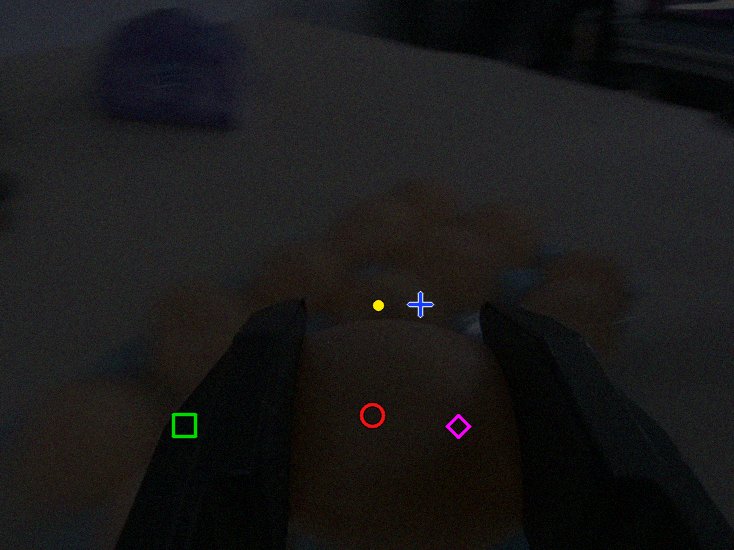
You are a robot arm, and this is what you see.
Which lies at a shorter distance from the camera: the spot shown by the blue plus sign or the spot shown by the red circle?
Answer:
spot shown by the red circle
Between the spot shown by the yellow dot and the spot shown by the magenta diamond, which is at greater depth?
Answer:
spot shown by the yellow dot
